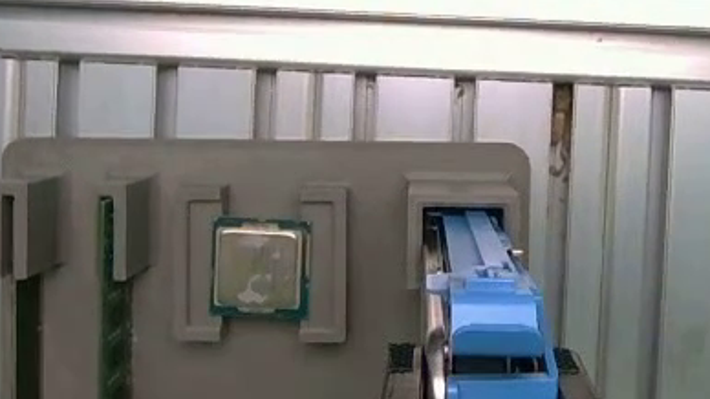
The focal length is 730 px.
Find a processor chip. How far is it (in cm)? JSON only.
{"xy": [257, 268], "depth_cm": 27.0}
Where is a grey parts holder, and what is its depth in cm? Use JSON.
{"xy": [348, 165], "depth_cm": 28.1}
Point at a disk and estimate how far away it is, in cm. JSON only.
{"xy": [489, 366], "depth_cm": 13.9}
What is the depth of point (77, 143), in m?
0.280
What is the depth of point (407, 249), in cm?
28.2
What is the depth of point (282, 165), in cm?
28.0
